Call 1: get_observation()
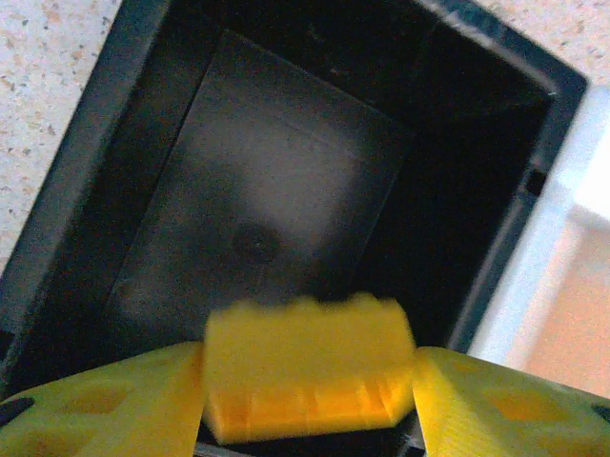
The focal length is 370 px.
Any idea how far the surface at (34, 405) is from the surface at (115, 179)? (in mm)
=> That's roughly 56mm.
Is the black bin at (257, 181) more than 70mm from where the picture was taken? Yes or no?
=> yes
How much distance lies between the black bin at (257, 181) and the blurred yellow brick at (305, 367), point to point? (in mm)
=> Approximately 104mm.
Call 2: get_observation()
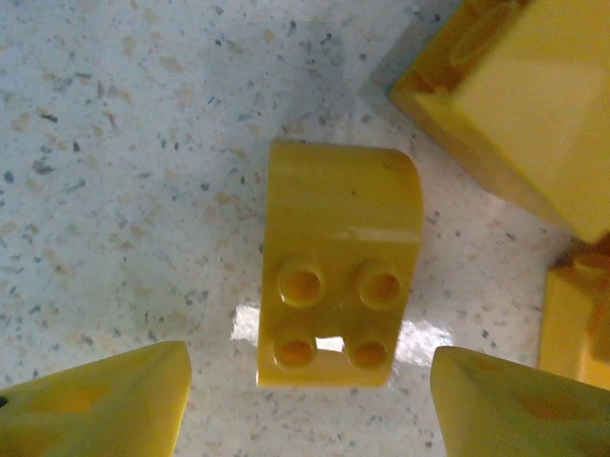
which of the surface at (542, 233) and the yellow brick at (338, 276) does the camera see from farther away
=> The farther one is the surface at (542, 233).
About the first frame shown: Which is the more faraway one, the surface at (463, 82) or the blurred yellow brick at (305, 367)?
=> The surface at (463, 82) is farther.
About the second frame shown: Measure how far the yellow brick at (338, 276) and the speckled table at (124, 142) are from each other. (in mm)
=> approx 55mm
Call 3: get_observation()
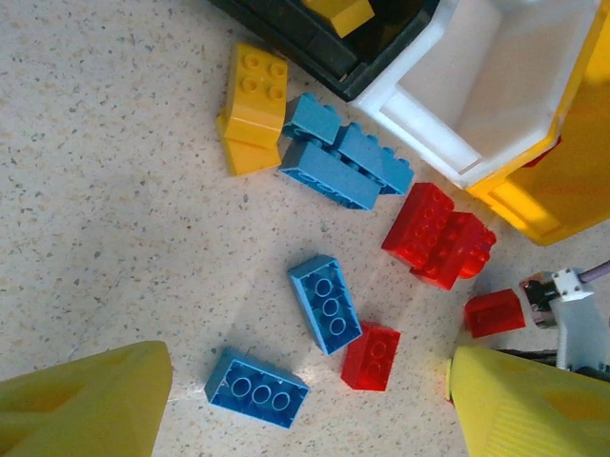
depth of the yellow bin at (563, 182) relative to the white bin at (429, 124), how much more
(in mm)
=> 86mm behind.
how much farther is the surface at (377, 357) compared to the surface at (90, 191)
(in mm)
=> Around 73mm deeper.
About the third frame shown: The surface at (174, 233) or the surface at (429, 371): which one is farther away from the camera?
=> Farther: the surface at (429, 371)
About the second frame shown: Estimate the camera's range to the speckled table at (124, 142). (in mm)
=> The depth is 82mm.
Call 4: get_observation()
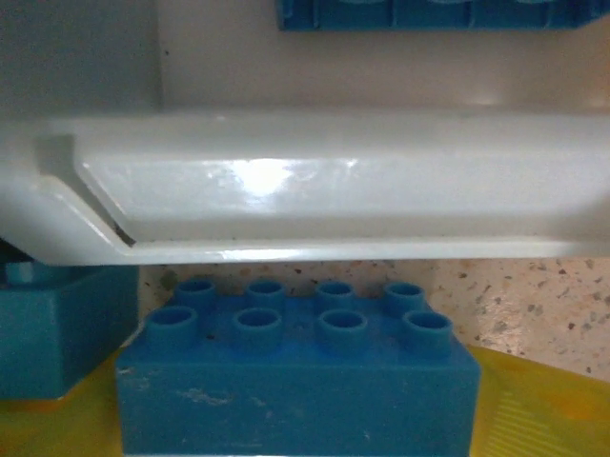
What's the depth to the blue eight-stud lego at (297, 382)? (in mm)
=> I'd estimate 64mm.
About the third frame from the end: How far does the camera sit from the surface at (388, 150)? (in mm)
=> About 85mm.
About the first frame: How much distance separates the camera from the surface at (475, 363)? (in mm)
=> I'd say 79mm.
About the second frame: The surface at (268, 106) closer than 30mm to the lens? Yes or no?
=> no
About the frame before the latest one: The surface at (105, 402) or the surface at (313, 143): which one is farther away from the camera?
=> The farther one is the surface at (313, 143).
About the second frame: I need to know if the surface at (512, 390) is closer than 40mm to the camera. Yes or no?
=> no
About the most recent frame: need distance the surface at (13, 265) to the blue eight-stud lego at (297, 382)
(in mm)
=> Around 52mm.
